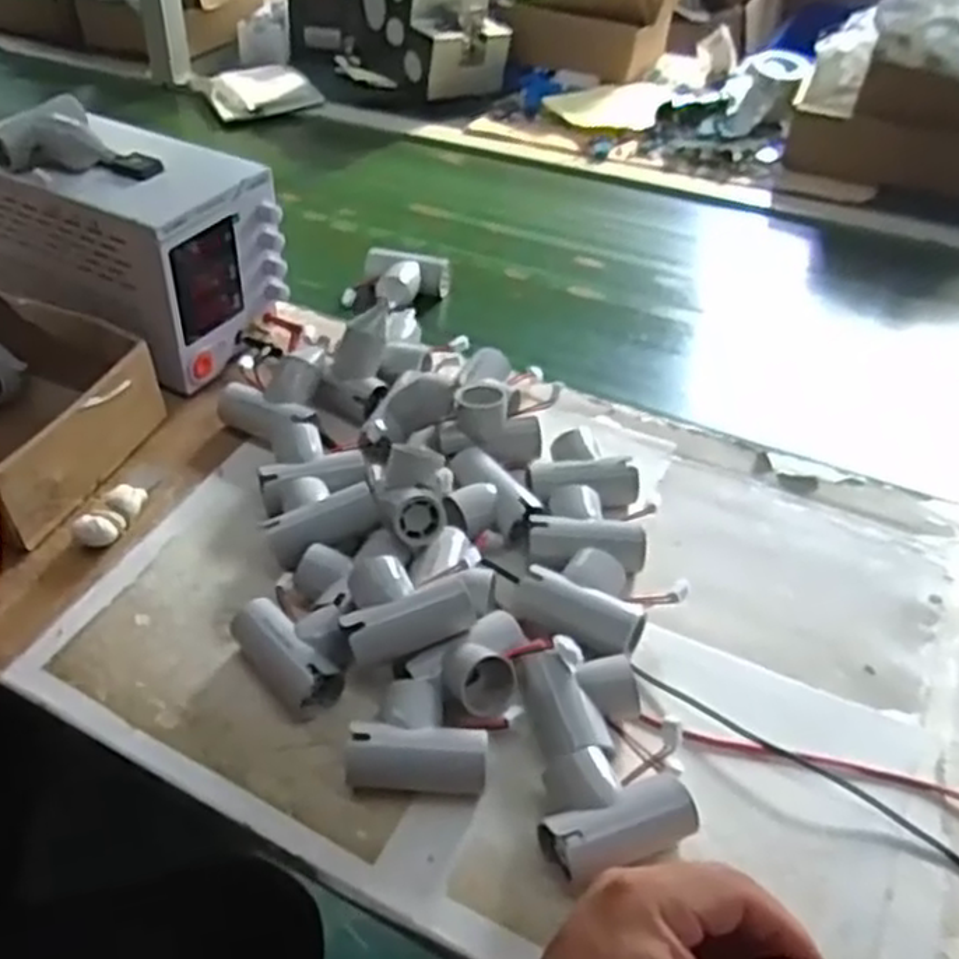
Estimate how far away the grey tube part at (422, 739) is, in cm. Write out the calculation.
Endpoints: (346, 739), (488, 739)
Real span ≈ 7.5 cm
Apparent span = 488 - 346 = 142 px
Focal length ≈ 940 px
Depth = focal length × real span / apparent span = 940 × 7.5 / 142 = 49.6 cm
